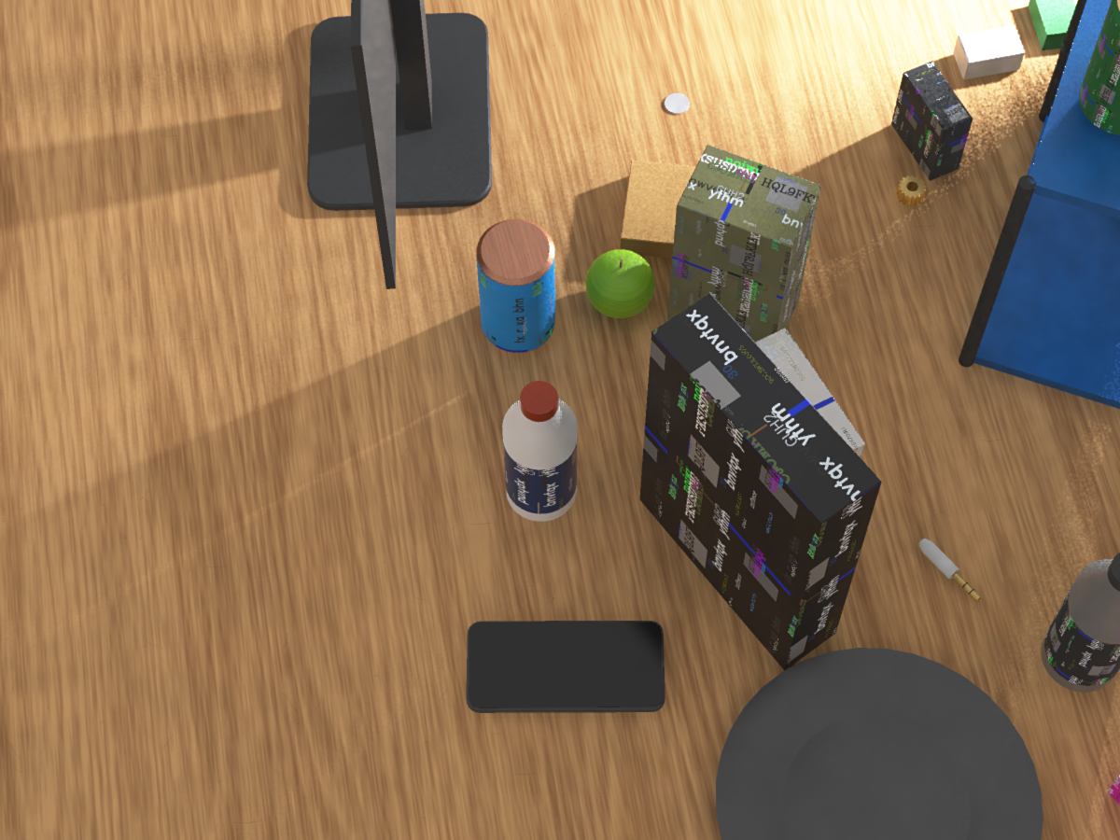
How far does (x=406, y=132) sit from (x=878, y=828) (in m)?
0.772

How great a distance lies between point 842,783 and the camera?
1.655 meters

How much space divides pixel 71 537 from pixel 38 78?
1.597 feet

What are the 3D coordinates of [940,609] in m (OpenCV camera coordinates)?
(0.315, 0.157, 1.729)

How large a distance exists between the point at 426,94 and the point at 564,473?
412 mm

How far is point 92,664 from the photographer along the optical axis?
1.708 meters

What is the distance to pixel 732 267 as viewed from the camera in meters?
1.740

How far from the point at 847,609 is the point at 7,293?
2.615 ft

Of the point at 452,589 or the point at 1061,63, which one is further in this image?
the point at 1061,63

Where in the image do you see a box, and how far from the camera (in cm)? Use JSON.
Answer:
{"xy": [752, 481], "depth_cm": 152.0}

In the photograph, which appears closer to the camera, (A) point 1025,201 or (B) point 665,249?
(A) point 1025,201

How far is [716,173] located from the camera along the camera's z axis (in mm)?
1711

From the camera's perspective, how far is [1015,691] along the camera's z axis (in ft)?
5.561

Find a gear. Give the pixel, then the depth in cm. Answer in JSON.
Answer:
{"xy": [915, 191], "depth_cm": 190.5}

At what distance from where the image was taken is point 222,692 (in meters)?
1.696

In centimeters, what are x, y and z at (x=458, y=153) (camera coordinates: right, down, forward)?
(-9.4, -24.7, 193.2)

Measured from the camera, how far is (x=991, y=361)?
182.6cm

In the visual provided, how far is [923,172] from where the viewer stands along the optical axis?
1.933 metres

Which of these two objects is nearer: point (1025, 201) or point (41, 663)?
point (1025, 201)
